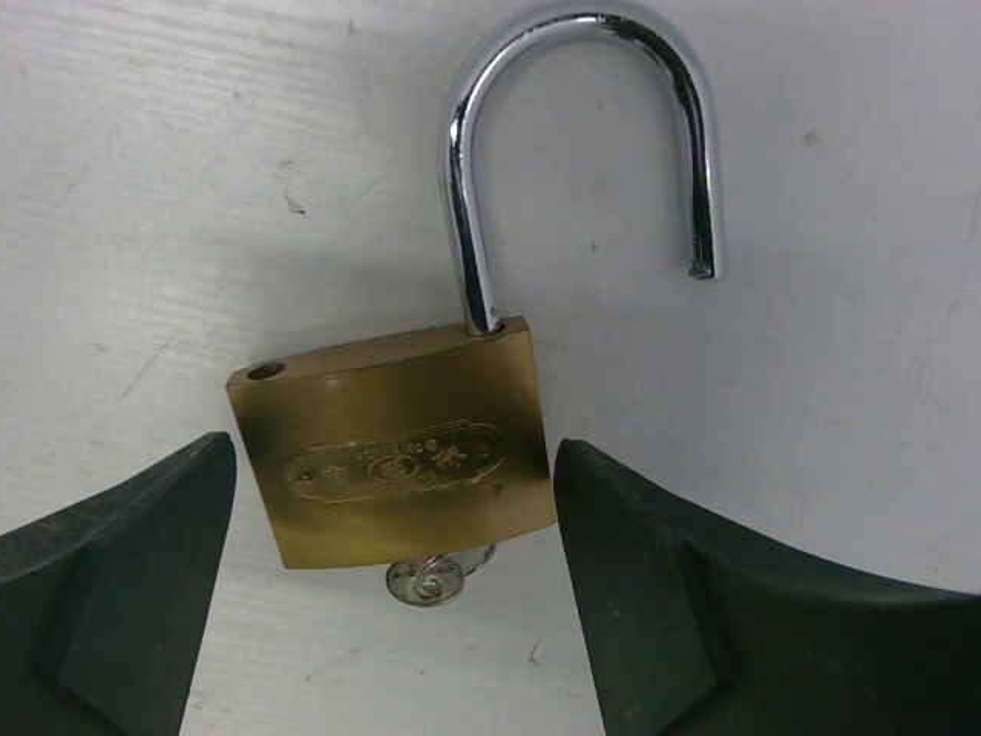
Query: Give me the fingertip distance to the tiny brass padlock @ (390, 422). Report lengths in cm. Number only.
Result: 0.9
